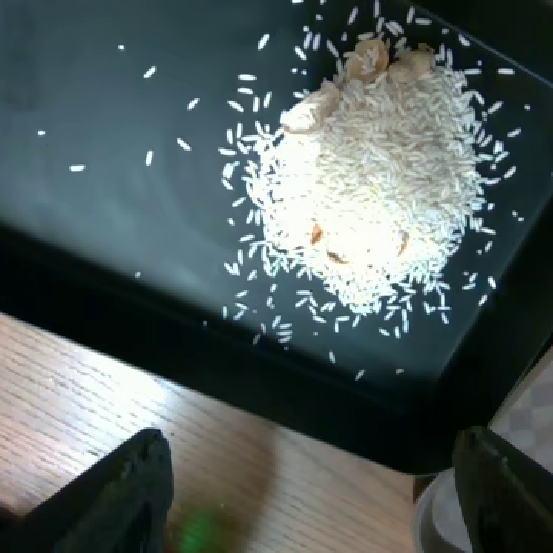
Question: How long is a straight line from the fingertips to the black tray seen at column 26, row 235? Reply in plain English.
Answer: Around 18.6 centimetres, I'd say.

